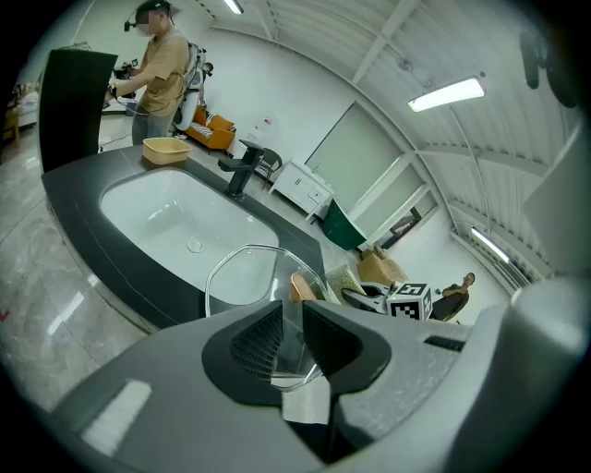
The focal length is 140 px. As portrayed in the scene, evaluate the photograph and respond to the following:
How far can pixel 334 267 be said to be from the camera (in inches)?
89.83

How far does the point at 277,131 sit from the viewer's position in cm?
252.4

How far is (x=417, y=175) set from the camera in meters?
2.603

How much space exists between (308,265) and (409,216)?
13.739 feet

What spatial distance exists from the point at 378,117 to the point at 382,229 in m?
2.652

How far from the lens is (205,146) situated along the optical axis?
2396 mm

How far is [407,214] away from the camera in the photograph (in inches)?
123.83

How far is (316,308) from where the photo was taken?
95 millimetres

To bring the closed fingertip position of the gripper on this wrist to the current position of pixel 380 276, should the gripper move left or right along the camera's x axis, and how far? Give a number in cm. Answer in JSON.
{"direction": "right", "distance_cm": 154.4}

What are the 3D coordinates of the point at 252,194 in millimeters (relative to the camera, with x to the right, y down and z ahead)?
(-708, -653, 2270)

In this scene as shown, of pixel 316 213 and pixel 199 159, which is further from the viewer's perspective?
pixel 316 213

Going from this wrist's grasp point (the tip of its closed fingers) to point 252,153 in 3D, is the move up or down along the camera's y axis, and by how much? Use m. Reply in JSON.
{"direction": "up", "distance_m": 0.294}

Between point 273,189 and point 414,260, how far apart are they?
4.290 metres

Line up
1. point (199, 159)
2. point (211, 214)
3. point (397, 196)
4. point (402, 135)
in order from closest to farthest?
1. point (211, 214)
2. point (199, 159)
3. point (402, 135)
4. point (397, 196)

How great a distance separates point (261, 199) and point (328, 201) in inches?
56.41

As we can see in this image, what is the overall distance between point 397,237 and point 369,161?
2.302m

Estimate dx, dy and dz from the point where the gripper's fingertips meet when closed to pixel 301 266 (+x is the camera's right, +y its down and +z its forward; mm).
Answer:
(14, 46, 291)

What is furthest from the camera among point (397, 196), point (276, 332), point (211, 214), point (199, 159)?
point (397, 196)

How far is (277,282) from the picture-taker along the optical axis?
307 mm

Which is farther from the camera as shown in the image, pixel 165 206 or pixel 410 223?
pixel 410 223

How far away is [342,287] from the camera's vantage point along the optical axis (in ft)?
1.109

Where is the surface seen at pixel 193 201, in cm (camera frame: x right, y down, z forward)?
(-34.2, -10.5, 40.7)

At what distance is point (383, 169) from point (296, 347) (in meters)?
3.725

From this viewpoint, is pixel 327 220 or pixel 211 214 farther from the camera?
pixel 327 220

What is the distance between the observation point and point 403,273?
7.975 ft

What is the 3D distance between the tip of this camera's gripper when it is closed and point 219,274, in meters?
0.189

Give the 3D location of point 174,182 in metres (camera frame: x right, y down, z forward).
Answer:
(-0.392, -0.164, 0.356)
